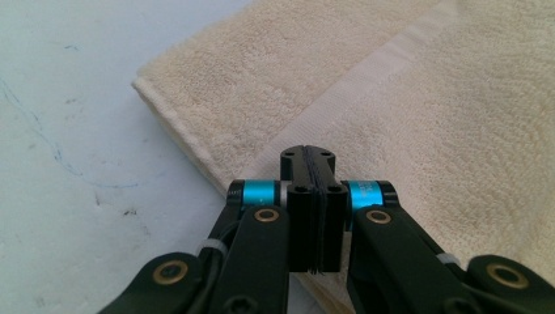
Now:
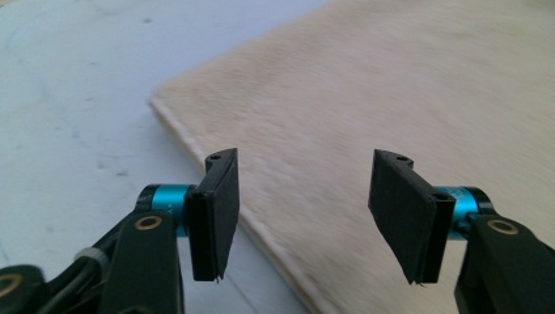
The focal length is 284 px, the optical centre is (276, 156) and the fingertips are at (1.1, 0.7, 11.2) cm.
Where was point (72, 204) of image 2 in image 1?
[67, 261]
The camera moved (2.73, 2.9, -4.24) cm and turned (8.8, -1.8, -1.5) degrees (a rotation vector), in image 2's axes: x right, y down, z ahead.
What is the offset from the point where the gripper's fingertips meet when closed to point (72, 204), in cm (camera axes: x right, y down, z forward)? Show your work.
In image 1: (67, 261)
Lens distortion: small
Without the rotation = (67, 261) rotated by (-8.8, 1.8, 1.5) degrees = (63, 305)
Parallax in y = 305 - 204 = 101 px
Pixels from centre = 305 - 156 = 149 px
Depth = (focal length × move down - pixels from centre × move ahead) / parallax = (284 × 2.9 - 149 × (-4.24)) / 101 = (823.6 - (-631.76)) / 101 = 1455.36 / 101 = 14.4 cm
Right of the camera = (x - centre x) × depth / focal length = (72 - 276) × 14.4 / 284 = -10.3 cm
Down from the camera = (y - centre y) × depth / focal length = (204 - 156) × 14.4 / 284 = 2.4 cm
Offset = (right, down, depth) - fingertips = (-10.3, 2.4, 14.4) - (1.1, 0.7, 11.2) = (-11.4, 1.7, 3.2) cm
Would closing now pinch that exact spot? no
